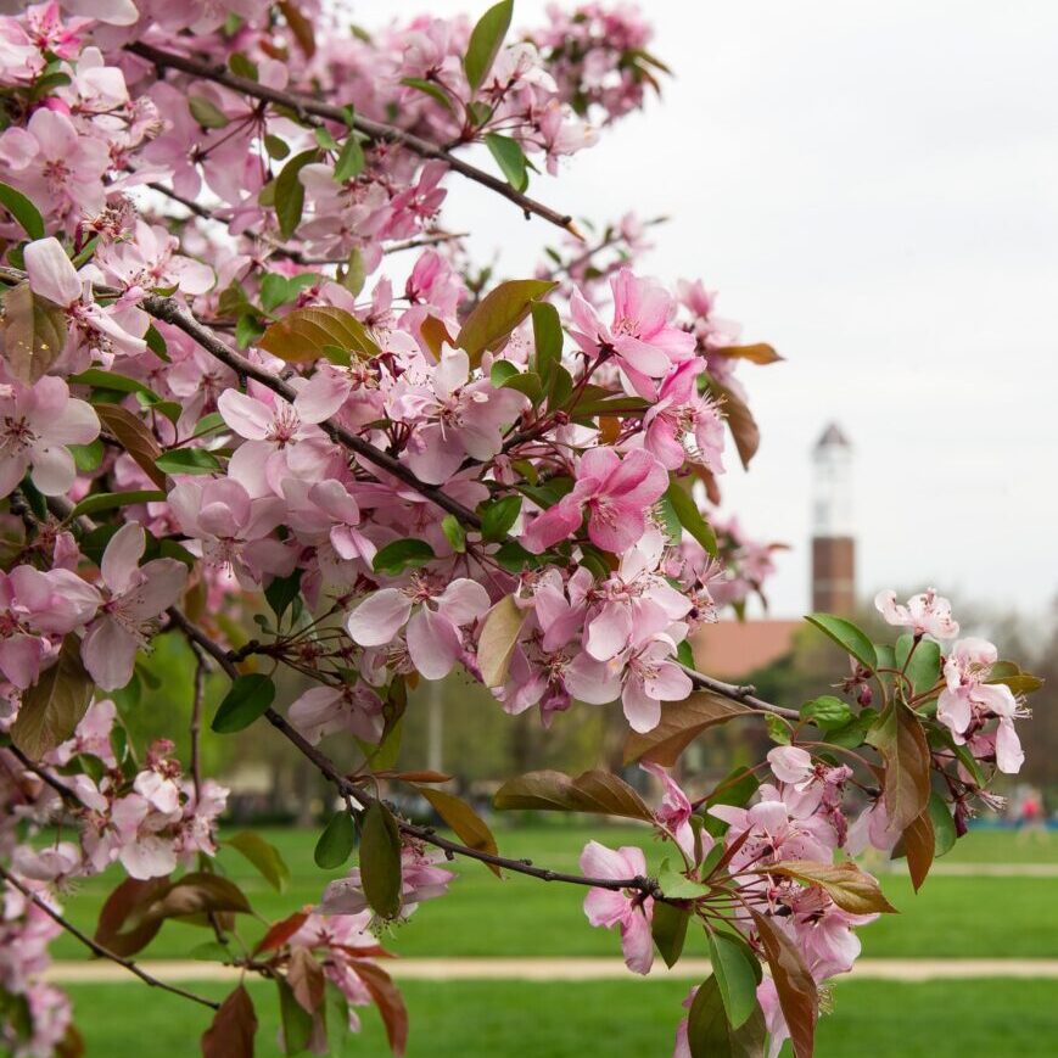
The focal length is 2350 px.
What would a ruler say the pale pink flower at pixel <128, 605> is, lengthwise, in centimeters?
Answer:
4.7 cm
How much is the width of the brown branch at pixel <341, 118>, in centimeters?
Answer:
0.6 cm
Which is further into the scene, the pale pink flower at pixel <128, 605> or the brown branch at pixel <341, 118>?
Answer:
the brown branch
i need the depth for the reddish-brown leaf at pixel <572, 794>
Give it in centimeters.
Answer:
67.4 cm
